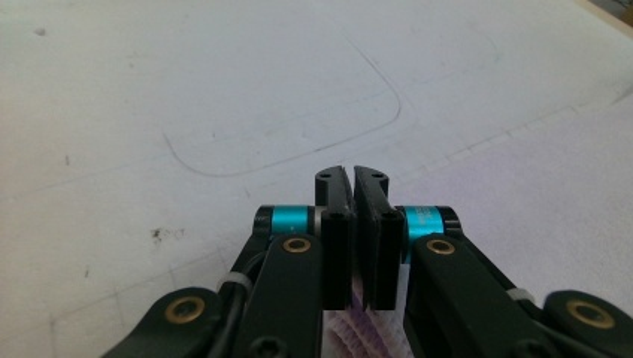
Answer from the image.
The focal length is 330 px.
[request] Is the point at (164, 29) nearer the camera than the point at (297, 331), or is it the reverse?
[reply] The point at (297, 331).
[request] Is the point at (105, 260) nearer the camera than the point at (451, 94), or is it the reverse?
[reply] The point at (105, 260).
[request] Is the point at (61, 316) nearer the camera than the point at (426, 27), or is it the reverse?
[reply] The point at (61, 316).
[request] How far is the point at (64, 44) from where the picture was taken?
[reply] 18.8 cm.
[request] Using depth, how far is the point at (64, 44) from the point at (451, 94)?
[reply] 24.8 cm.
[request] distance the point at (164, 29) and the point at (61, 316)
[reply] 17.9 cm.
